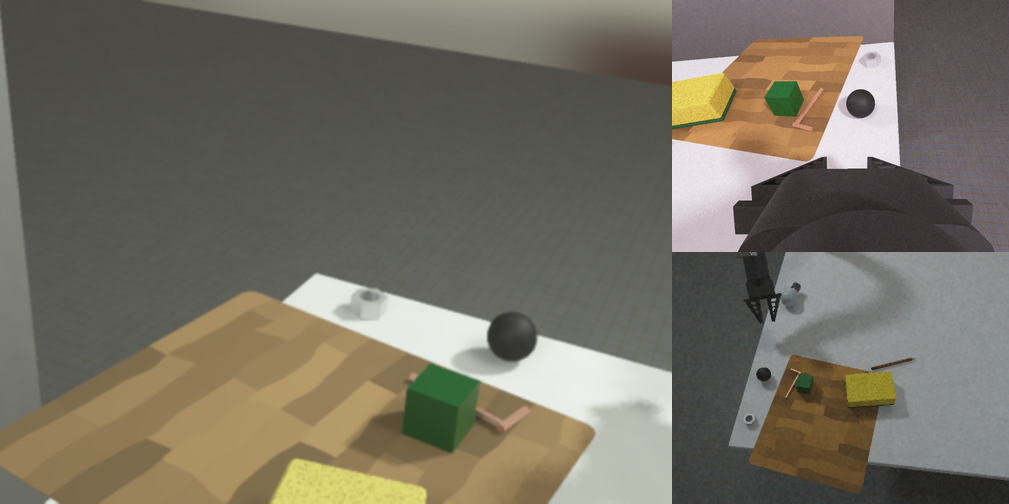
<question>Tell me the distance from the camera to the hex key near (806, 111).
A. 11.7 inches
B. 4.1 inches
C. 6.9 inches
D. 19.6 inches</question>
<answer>A</answer>
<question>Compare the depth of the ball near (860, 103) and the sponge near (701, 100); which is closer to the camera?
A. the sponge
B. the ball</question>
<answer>B</answer>
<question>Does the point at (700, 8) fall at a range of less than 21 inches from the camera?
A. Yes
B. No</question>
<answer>B</answer>
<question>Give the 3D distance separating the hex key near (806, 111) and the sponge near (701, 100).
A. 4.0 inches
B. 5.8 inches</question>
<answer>B</answer>
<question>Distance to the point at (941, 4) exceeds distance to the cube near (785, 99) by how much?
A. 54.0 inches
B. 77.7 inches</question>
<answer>B</answer>
